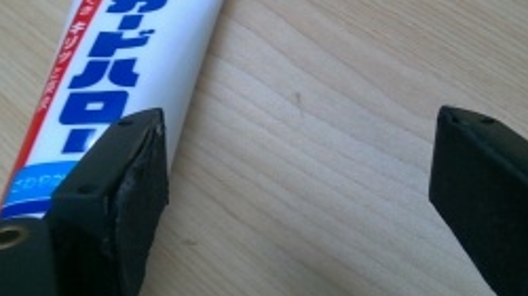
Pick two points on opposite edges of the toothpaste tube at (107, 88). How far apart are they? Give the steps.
Physical size ≈ 4.2 cm
Edge pixels: (52, 70), (184, 114)
Size in pixels = √((184 − 52)² + (114 − 70)²) = 139 px
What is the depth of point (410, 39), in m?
0.178
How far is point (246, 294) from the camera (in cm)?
13.8
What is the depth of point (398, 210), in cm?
15.0
